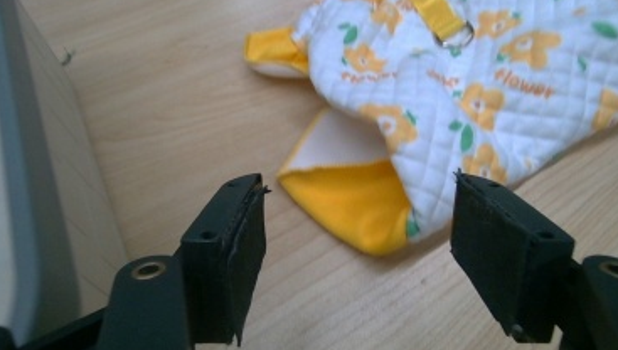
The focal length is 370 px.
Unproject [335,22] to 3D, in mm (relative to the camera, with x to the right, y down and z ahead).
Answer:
(17, -94, 225)

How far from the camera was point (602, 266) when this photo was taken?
0.204 feet

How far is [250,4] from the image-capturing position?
301 mm

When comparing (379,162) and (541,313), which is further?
(379,162)

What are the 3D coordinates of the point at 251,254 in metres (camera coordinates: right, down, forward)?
(-0.014, 0.019, 0.089)

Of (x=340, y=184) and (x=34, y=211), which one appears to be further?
(x=340, y=184)

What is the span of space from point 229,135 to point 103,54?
13.4 centimetres

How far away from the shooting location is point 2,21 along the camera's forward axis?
0.423ft

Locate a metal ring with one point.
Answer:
(458, 34)

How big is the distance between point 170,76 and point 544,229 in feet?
0.799

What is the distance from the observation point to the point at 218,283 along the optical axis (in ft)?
0.232

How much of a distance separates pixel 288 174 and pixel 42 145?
0.105 meters

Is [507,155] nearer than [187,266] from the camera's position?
No

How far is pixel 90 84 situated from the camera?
253 millimetres

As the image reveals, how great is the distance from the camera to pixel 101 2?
0.316 meters

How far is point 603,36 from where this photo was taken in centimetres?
18.8

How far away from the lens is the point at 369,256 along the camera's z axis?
0.552ft

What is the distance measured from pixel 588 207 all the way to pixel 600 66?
3.02 inches
